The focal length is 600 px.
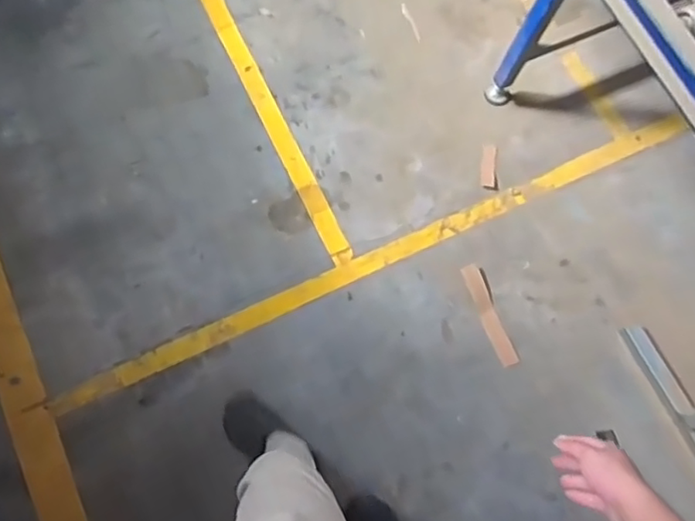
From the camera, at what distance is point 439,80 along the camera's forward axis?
1757 millimetres

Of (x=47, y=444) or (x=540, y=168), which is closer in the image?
(x=47, y=444)

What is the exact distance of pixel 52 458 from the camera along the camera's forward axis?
1.381 metres

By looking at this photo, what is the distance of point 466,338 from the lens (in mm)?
1531

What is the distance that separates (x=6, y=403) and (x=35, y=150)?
2.217 feet

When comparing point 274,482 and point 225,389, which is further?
point 225,389

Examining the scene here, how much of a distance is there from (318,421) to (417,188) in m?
0.668

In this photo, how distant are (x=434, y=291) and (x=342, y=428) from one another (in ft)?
1.340

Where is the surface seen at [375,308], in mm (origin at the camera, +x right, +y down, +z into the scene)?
(69, 119, 1517)

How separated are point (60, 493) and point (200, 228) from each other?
697mm

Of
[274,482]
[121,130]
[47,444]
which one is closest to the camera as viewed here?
[274,482]

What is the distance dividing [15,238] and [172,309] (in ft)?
1.510

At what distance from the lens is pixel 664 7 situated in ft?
3.563

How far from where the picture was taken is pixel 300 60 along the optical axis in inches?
66.24

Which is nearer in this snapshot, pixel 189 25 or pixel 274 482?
pixel 274 482

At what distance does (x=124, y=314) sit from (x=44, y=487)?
0.434m

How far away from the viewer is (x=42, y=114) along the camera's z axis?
1.628 metres

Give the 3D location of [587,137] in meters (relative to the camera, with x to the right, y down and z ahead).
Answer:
(0.666, -0.343, 1.698)

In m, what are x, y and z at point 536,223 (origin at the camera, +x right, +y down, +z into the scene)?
(0.502, -0.099, 1.632)

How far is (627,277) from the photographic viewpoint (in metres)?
1.651

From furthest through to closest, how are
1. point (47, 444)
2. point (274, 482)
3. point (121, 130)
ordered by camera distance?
1. point (121, 130)
2. point (47, 444)
3. point (274, 482)

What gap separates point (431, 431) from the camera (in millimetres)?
1470

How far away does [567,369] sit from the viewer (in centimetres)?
155.5
